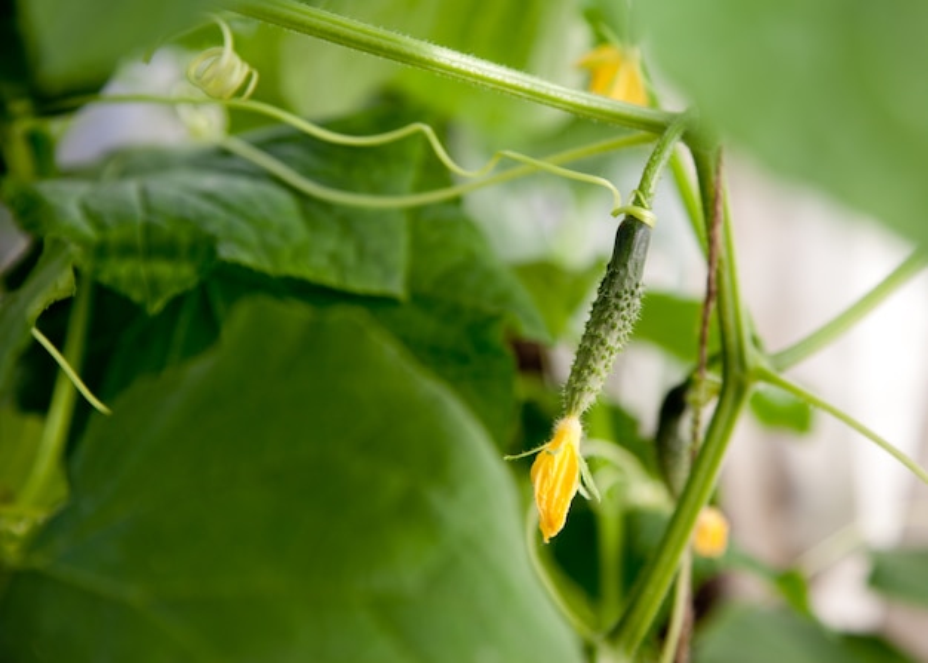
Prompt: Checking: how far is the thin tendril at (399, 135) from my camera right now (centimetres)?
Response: The camera is 43.8 cm from the thin tendril at (399, 135).

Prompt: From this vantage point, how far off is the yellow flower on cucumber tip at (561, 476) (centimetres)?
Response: 34.2 cm from the camera.

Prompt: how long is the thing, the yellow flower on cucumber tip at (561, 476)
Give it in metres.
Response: I'd guess 0.029 m.

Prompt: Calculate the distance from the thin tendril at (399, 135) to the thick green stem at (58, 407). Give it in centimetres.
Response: Roughly 12.7 cm in a straight line.

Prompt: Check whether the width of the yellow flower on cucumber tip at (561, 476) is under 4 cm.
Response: Yes

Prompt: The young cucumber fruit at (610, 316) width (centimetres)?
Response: Probably around 1.0 cm.

